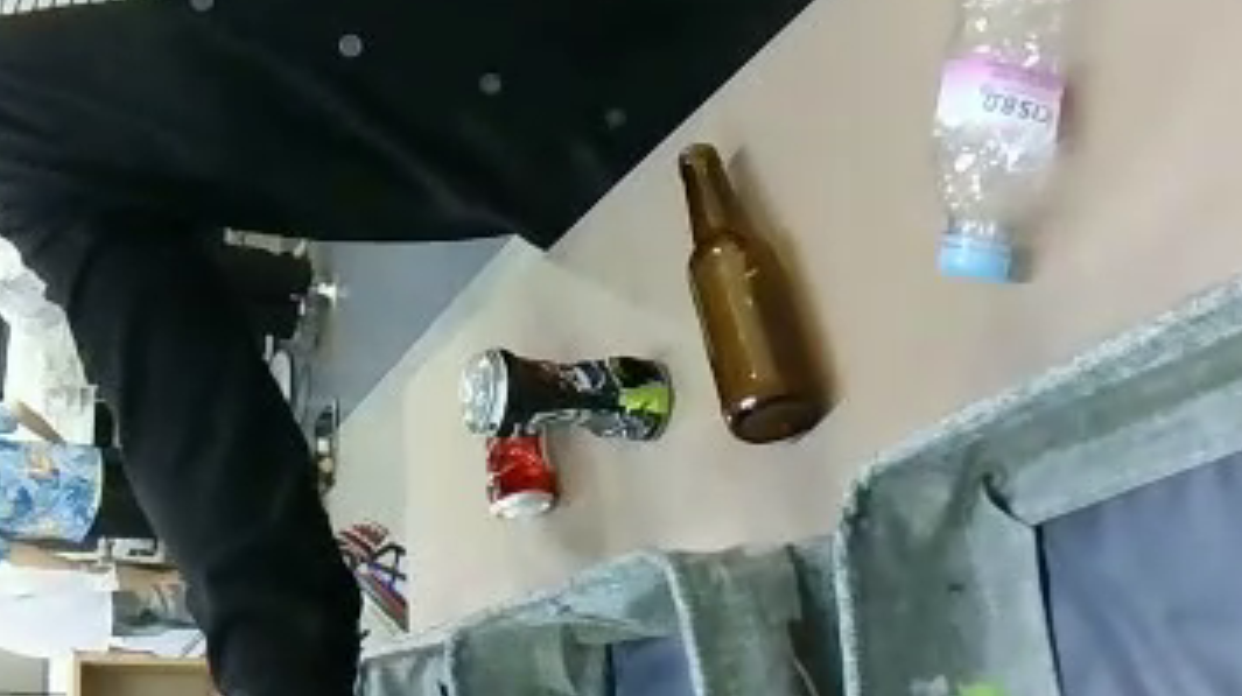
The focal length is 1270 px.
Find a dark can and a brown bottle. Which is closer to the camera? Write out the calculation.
Dark can: pixel (544, 389), depth ≈ 83.8 cm
Brown bottle: pixel (753, 337), depth ≈ 67.2 cm
Compare the depths: 67.2 < 83.8
Answer: brown bottle
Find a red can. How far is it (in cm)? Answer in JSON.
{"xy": [519, 477], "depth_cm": 96.7}
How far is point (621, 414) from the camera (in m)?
0.830
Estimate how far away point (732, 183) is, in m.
0.784
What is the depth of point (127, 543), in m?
4.353
